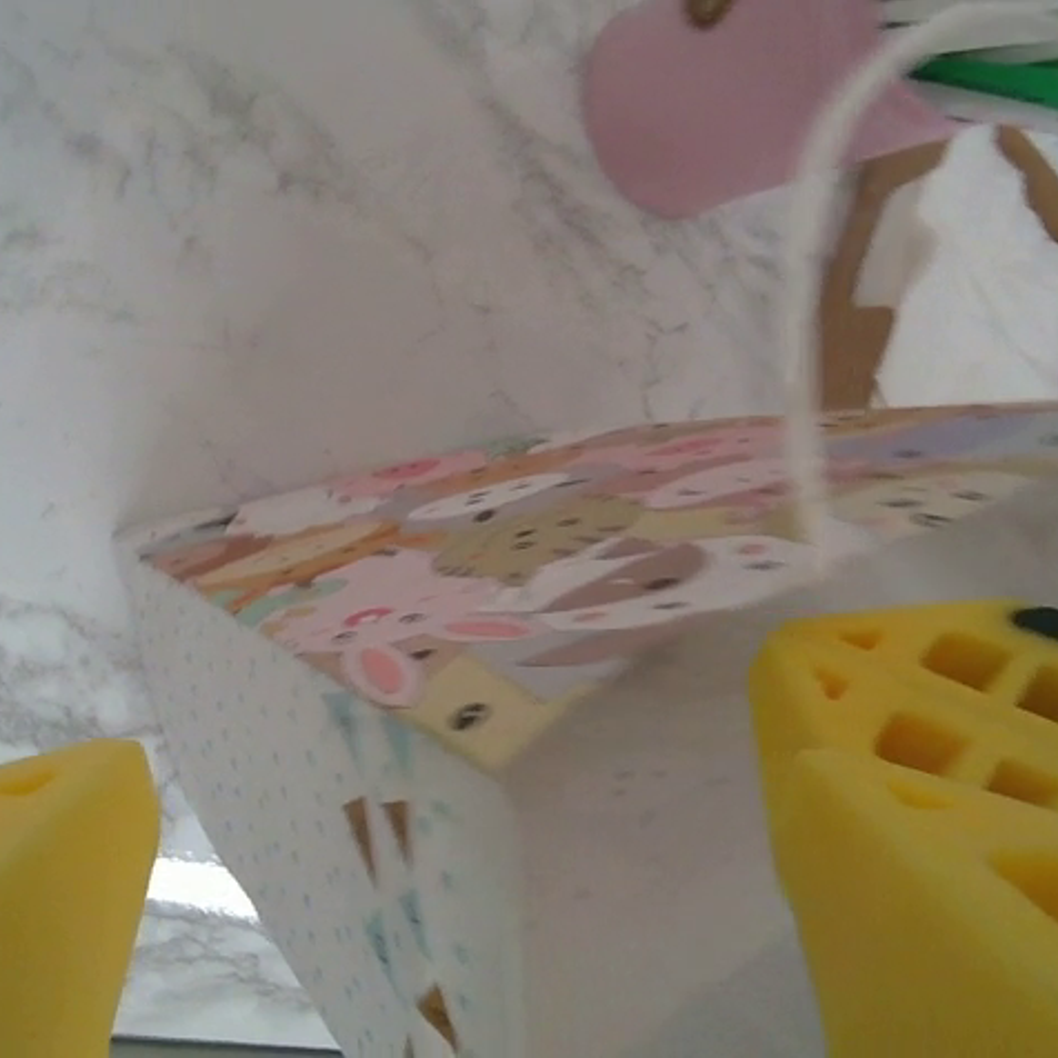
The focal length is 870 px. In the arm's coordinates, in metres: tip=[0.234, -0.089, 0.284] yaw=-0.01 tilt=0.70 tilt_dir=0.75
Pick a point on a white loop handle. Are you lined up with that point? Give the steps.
White loop handle: at (916, 45)
Spot straight below the gripper: (100, 564)
Offset right in the picture ≈ 0.239 m
Offset up in the picture ≈ 0.185 m
Picture right, in the arm's axes = (cos(yaw), sin(yaw)) = (cos(-0.01), sin(-0.01)) = (1.000, -0.010)
Picture up, in the arm's axes = (-sin(yaw), cos(yaw)) = (0.010, 1.000)
Move = offset right * picture right + offset up * picture up = 0.239 * (1.000, -0.010) + 0.185 * (0.010, 1.000) = (0.241, 0.183) m
New position = tip + move = (0.234, -0.089) + (0.241, 0.183) = (0.475, 0.094) m
Distance to move = sqrt(0.241^2 + 0.183^2) = 0.303 m
Lined up (within 0.02 m)? 0.303 >= 0.02, so no
